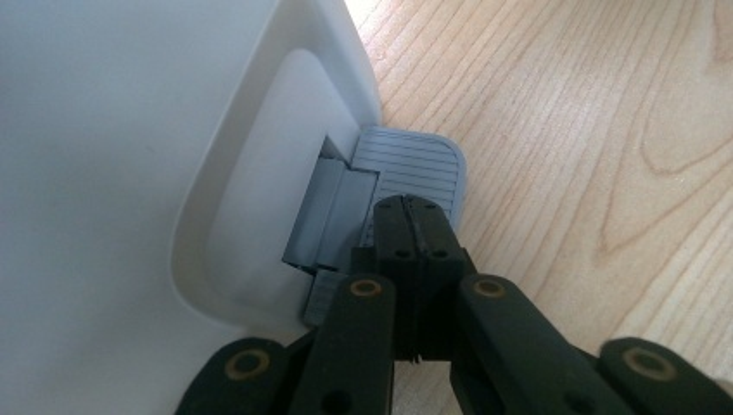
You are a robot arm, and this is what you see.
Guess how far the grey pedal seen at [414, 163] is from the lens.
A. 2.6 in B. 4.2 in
B. 4.2 in
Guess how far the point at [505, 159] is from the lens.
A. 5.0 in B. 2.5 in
A. 5.0 in
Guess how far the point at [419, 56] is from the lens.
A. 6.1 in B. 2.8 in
A. 6.1 in
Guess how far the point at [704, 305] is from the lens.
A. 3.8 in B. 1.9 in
A. 3.8 in
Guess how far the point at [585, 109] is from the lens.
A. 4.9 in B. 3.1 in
A. 4.9 in
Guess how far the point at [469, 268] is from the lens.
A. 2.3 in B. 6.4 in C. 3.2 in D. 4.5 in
C. 3.2 in
